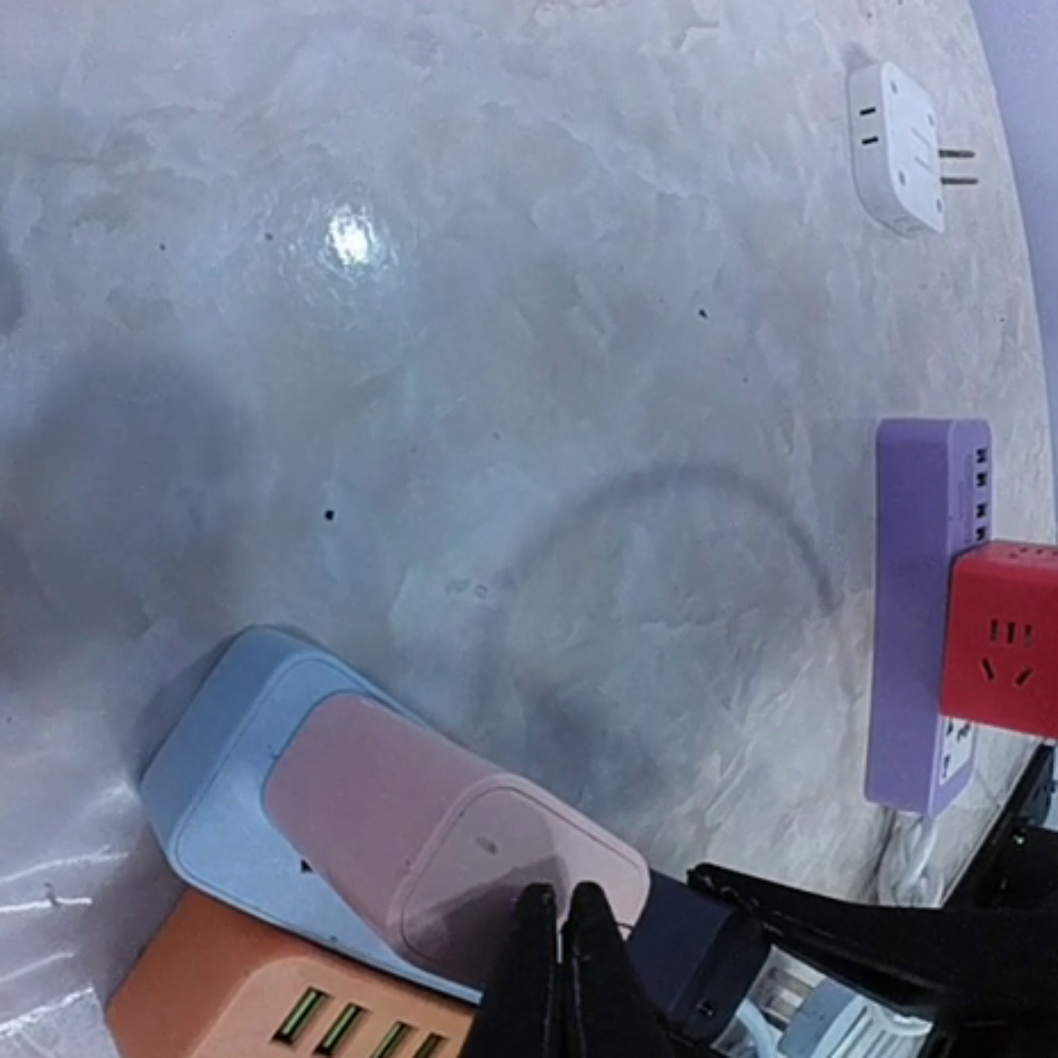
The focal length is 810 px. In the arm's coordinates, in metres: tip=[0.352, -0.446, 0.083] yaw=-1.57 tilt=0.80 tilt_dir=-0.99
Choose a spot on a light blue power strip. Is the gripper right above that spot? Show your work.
Light blue power strip: pixel (224, 849)
Where the gripper would land: (315, 762)
Error right in the image ≈ -0.028 m
Error up in the image ≈ -0.002 m
Image right, in the arm's axes = (cos(yaw), sin(yaw)) = (cos(-1.57), sin(-1.57)) = (0.001, -1.000)
Image up, in the arm's axes = (-sin(yaw), cos(yaw)) = (1.000, 0.001)
Move = error right × image right + error up × image up = -0.028 × (0.001, -1.000) + (-0.002) × (1.000, 0.001) = (-0.002, 0.028) m
Target = tip + move = (0.352, -0.446) + (-0.002, 0.028) = (0.350, -0.418) m
Distance to move = √((-0.002)² + 0.028²) = 0.028 m
Lined up (within 0.02 m)? 0.028 ≥ 0.02, so no
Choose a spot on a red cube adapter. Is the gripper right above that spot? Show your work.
Red cube adapter: pixel (1036, 616)
Where the gripper would land: (315, 762)
Error right in the image ≈ 0.217 m
Error up in the image ≈ 0.005 m
Image right, in the arm's axes = (cos(yaw), sin(yaw)) = (cos(-1.57), sin(-1.57)) = (0.001, -1.000)
Image up, in the arm's axes = (-sin(yaw), cos(yaw)) = (1.000, 0.001)
Move = error right × image right + error up × image up = 0.217 × (0.001, -1.000) + 0.005 × (1.000, 0.001) = (0.005, -0.217) m
Target = tip + move = (0.352, -0.446) + (0.005, -0.217) = (0.357, -0.663) m
Distance to move = √(0.005² + (-0.217)²) = 0.217 m
Lined up (within 0.02 m)? 0.217 ≥ 0.02, so no
